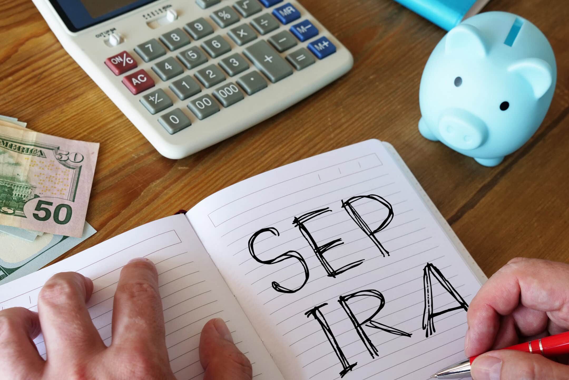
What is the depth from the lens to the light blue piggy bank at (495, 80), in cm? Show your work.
Edge pixels: (486, 11), (486, 166)
True size parallel to the image plane ≈ 9.2 cm
Apparent size = 166 − 11 = 155 px
Focal length ≈ 990 px
Depth = focal length × true size ÷ apparent size = 990 × 9.2 ÷ 155 = 58.8 cm
